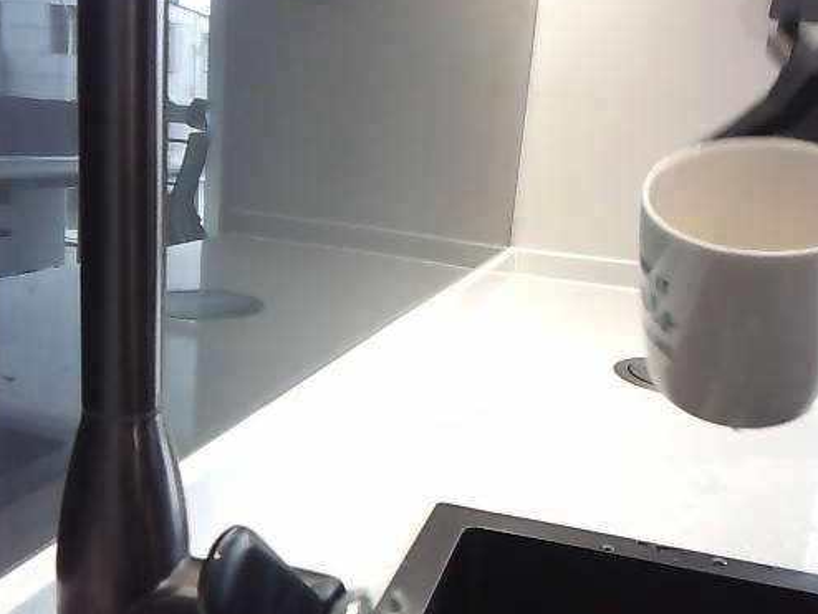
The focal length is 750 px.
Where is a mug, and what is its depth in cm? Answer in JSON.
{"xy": [760, 227], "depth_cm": 33.4}
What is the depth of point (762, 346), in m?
0.294
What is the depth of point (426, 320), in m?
0.854
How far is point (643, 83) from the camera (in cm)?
127.4
